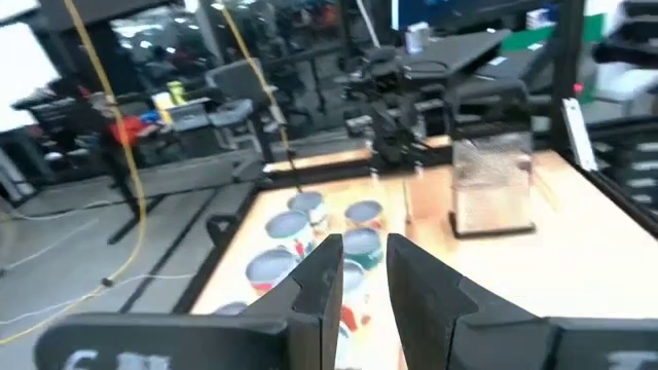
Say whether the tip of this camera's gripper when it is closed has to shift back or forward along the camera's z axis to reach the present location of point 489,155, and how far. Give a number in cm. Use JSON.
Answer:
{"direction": "forward", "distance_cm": 38.6}

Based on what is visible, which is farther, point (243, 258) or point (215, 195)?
point (215, 195)

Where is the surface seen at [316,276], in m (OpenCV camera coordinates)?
(-0.004, 0.020, 0.074)

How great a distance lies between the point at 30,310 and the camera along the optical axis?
2.26 metres

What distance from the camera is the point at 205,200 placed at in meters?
3.17

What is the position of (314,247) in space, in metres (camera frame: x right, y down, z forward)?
(-0.027, 0.086, 0.493)

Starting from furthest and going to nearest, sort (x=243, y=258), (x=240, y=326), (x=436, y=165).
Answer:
(x=436, y=165), (x=243, y=258), (x=240, y=326)

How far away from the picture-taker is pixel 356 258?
1.560ft

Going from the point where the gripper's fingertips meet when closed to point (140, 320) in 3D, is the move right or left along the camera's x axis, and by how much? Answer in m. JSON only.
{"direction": "left", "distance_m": 0.031}

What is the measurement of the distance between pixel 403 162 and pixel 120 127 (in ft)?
7.50

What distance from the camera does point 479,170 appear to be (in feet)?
1.67

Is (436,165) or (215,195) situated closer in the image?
(436,165)

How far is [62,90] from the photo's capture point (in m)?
2.12

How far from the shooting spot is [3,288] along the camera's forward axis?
8.605ft

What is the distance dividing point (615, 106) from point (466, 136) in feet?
3.00

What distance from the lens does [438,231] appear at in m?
0.59

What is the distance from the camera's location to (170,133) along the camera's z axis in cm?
225.5

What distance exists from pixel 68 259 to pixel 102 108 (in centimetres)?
144.1

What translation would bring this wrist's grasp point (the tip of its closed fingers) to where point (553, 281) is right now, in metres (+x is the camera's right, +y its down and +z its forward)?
(0.288, 0.105, 0.335)

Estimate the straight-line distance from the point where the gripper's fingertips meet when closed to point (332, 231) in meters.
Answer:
0.47

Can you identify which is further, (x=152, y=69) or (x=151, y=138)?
(x=152, y=69)

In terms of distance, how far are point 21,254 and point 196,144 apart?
6.384 feet

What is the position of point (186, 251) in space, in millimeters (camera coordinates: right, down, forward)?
(-1083, 464, 2466)

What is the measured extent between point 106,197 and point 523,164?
437.9 centimetres

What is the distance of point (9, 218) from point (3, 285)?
1.93m

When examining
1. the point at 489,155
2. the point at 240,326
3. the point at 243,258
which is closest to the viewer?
the point at 240,326

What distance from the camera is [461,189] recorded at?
20.79 inches
